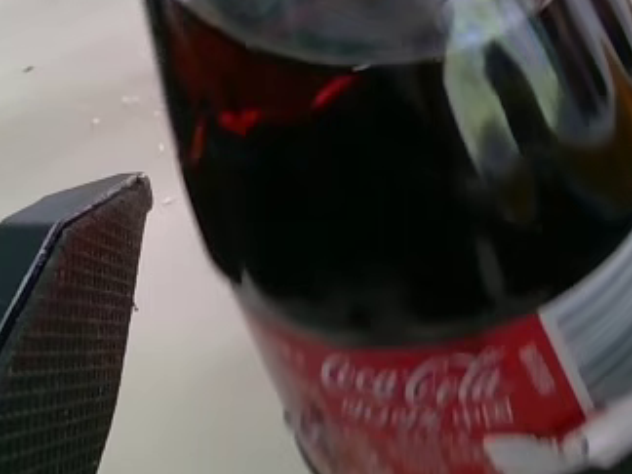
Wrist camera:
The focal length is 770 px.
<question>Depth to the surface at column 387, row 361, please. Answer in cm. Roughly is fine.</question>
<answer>~7cm</answer>
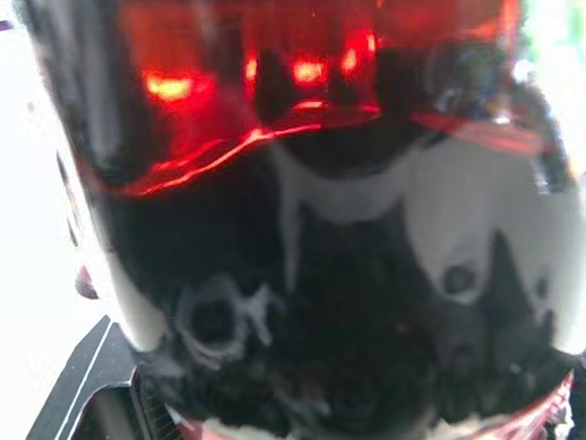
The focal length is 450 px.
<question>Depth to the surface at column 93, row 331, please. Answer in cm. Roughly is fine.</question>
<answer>~7cm</answer>
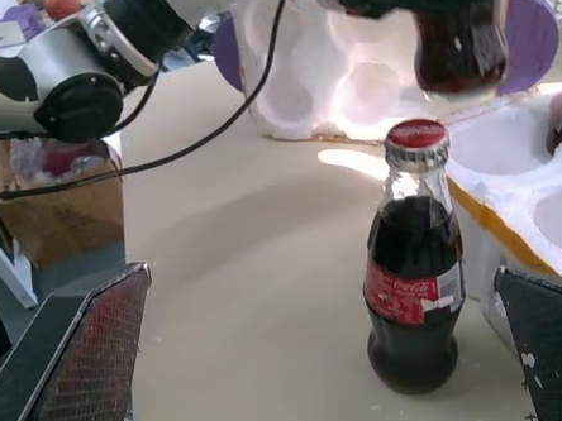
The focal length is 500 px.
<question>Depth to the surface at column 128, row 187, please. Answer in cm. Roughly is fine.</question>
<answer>~58cm</answer>
